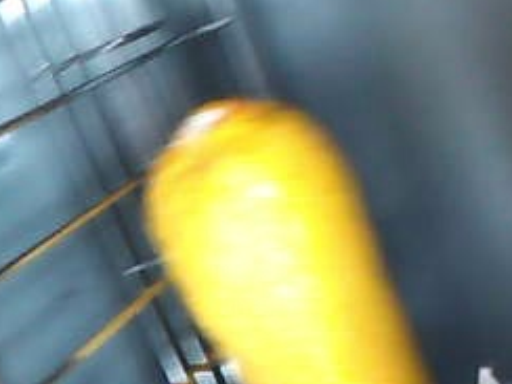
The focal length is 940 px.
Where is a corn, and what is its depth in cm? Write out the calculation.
Position in the image: (294, 322)
Edge pixels: (232, 365), (398, 295)
Apparent span = sqrt((398 - 232)**2 + (365 - 295)**2) = 180 px
Physical span ~ 4.4 cm
Depth = focal length * physical span / apparent span = 940 * 4.4 / 180 = 23.0 cm
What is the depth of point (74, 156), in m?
0.284
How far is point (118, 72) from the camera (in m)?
0.291
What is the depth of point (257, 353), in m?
0.223
